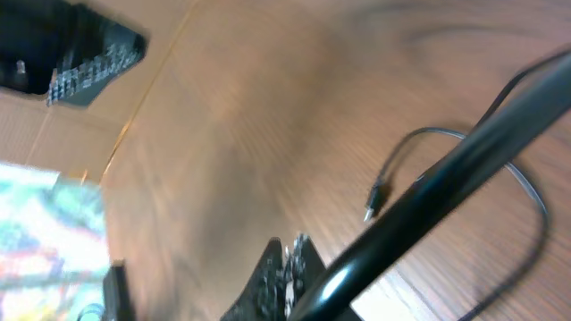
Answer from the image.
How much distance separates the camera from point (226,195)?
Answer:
Its depth is about 0.445 m.
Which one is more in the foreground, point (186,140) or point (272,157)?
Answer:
Point (272,157), it seems.
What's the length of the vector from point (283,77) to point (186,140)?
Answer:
Close to 0.258 m.
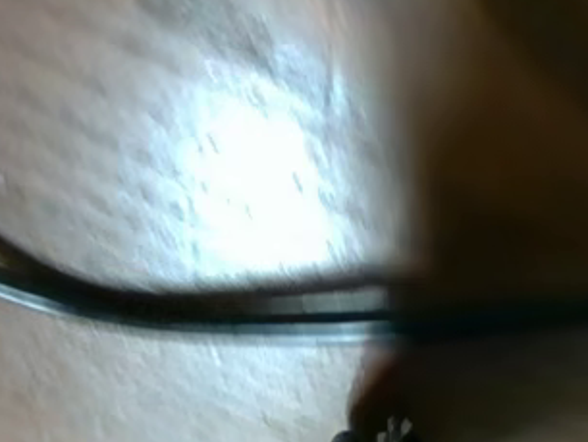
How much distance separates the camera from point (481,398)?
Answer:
Its depth is about 0.082 m.
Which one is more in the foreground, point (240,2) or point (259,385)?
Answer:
Point (240,2), it seems.
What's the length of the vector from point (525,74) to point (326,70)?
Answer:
Close to 0.020 m.
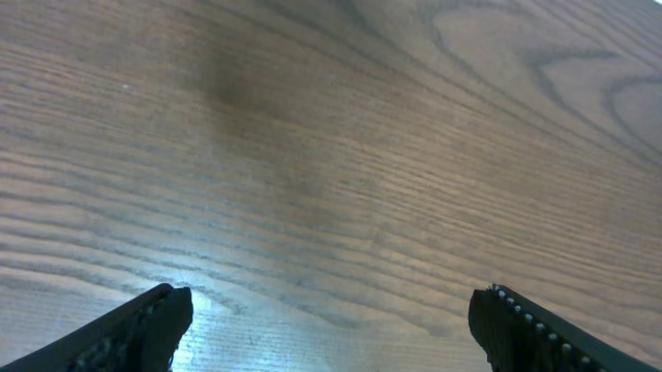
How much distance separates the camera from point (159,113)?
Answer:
Its depth is about 0.217 m.
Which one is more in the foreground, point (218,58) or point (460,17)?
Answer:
Point (218,58), it seems.
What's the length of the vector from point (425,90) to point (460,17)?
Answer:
Close to 0.069 m.
